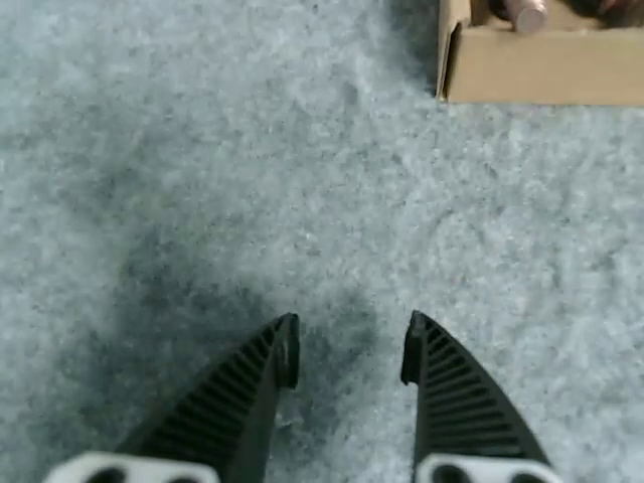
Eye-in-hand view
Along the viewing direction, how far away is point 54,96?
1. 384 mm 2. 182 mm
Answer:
2
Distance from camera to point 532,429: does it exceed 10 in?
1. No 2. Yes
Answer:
1
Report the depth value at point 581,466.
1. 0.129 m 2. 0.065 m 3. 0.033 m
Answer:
1
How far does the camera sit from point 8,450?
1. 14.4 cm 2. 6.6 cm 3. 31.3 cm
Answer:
1
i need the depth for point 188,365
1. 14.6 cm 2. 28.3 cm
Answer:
1
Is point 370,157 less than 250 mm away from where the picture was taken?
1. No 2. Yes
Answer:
2
